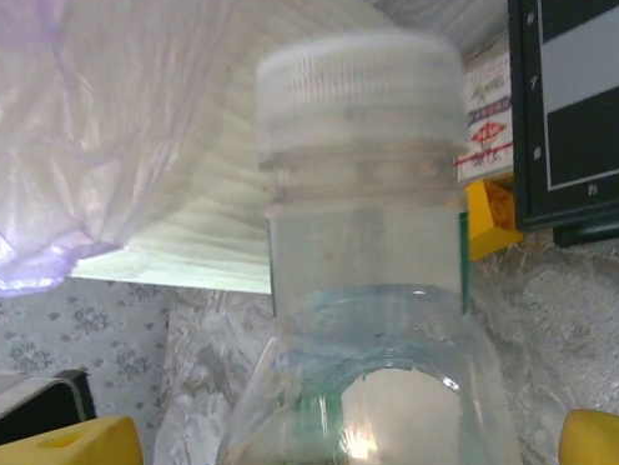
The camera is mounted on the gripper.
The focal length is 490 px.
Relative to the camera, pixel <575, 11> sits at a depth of 0.24m.
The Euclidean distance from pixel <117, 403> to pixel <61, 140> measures 0.61m.
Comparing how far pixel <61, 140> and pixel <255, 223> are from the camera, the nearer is pixel <61, 140>.
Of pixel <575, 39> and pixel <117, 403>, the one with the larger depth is pixel <117, 403>.
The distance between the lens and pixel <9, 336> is 0.64m.
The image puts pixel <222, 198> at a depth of 0.25m.
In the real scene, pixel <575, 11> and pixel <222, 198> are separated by 0.20m, point to point.
